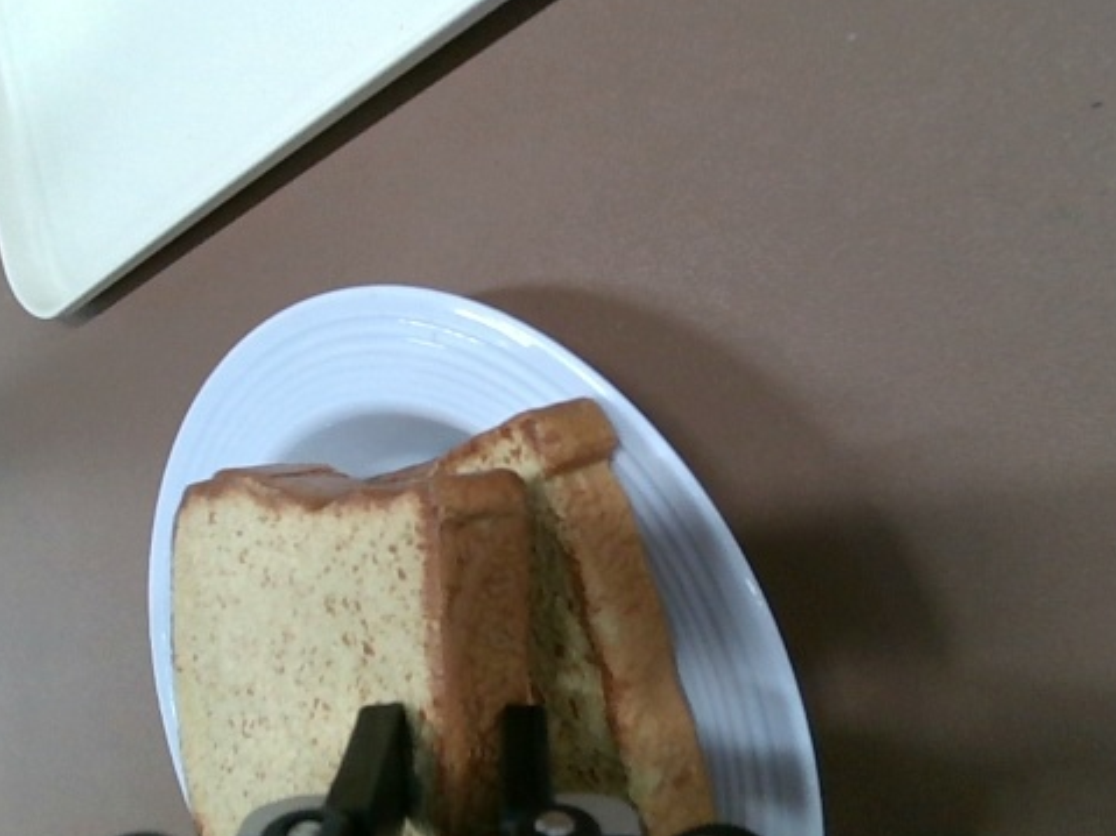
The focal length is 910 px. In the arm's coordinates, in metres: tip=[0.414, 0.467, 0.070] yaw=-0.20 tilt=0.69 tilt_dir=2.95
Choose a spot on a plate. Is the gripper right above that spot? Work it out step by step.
Plate: pixel (345, 343)
Where the gripper would land: (651, 642)
Offset right in the picture ~ -0.066 m
Offset up in the picture ~ 0.072 m
Picture right, in the arm's axes = (cos(yaw), sin(yaw)) = (cos(-0.20), sin(-0.20)) = (0.980, -0.199)
Picture up, in the arm's axes = (-sin(yaw), cos(yaw)) = (0.199, 0.980)
Move = offset right * picture right + offset up * picture up = -0.066 * (0.980, -0.199) + 0.072 * (0.199, 0.980) = (-0.050, 0.084) m
Target = tip + move = (0.414, 0.467) + (-0.050, 0.084) = (0.364, 0.551) m
Distance to move = sqrt((-0.050)**2 + 0.084**2) = 0.098 m
Lined up (within 0.02 m)? 0.098 >= 0.02, so no
